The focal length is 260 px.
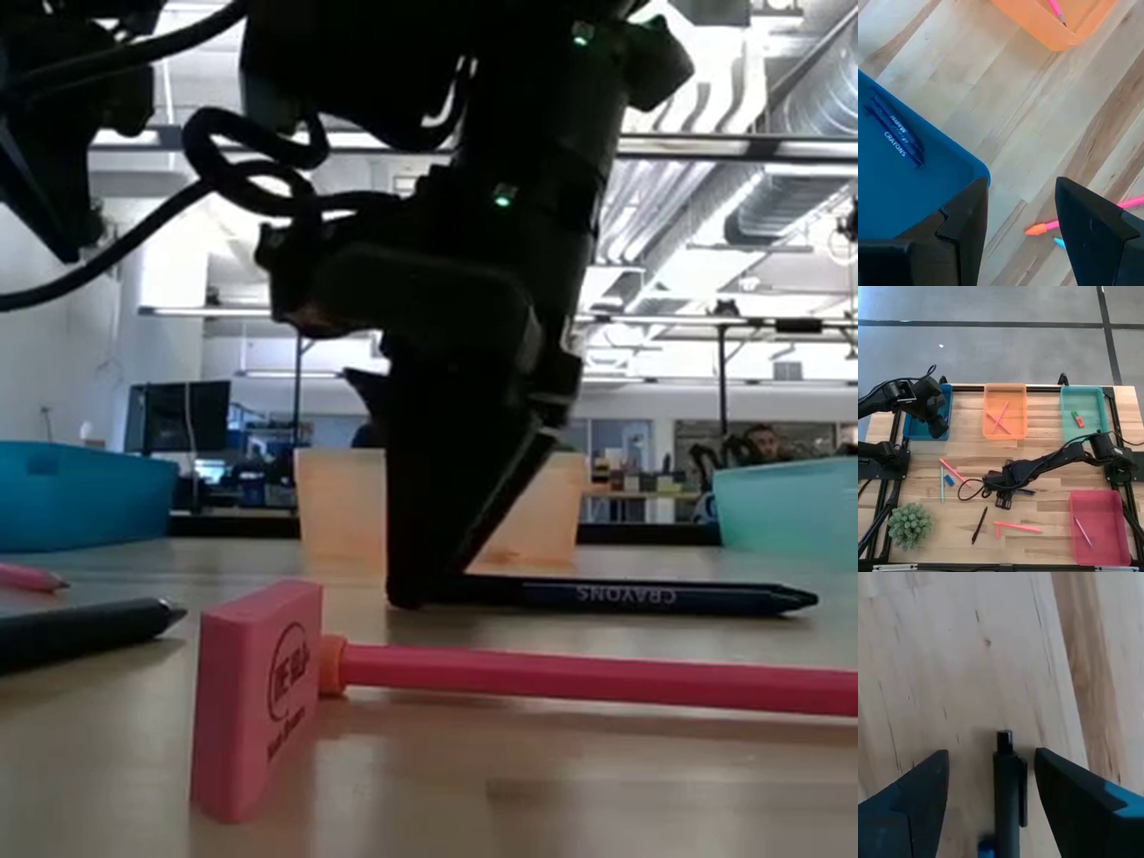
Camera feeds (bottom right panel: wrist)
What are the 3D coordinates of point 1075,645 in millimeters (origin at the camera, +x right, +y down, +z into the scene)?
(26, -24, 94)

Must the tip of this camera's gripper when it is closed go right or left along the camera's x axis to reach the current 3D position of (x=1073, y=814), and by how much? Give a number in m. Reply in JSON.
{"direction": "right", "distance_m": 0.023}

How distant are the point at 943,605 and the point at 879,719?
1.80 inches

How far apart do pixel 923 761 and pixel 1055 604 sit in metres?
0.071

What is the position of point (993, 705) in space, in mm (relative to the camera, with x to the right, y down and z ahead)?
(-3, -3, 93)

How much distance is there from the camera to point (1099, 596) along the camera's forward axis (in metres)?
0.093

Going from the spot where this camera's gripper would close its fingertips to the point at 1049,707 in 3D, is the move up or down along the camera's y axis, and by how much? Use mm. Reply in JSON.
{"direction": "up", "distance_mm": 21}

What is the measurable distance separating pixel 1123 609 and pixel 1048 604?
2.7 centimetres

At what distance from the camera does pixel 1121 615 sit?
0.311 ft

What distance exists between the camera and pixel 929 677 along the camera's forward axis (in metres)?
0.089

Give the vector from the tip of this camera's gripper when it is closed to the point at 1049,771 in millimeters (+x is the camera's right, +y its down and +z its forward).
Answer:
(19, 0, -19)

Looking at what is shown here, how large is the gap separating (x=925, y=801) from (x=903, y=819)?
15mm

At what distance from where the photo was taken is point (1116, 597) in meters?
0.094

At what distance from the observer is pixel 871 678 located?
0.282 feet

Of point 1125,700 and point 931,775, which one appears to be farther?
point 1125,700

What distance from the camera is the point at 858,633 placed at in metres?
0.083

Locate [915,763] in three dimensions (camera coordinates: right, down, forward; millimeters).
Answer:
(-32, 18, 92)

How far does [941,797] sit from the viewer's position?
0.085 m

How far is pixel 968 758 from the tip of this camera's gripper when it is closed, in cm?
1.8

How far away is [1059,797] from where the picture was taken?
3.34 inches

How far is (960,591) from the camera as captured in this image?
0.086 metres

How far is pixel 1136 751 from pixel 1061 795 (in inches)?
1.51

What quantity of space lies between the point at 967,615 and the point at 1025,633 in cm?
2.1

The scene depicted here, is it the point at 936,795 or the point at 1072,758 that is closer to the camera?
the point at 936,795

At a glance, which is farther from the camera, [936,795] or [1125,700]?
[1125,700]
